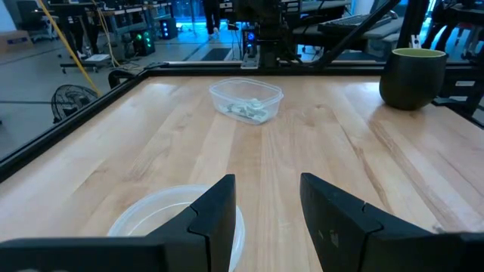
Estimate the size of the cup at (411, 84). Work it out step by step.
Physical span ~ 12.3 cm
Edge pixels: (408, 109), (416, 49)
Span in pixels = sqrt((416 - 408)**2 + (109 - 49)**2) = 61 px
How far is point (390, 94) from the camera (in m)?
0.487
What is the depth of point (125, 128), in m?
0.449
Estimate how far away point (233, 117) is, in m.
0.472
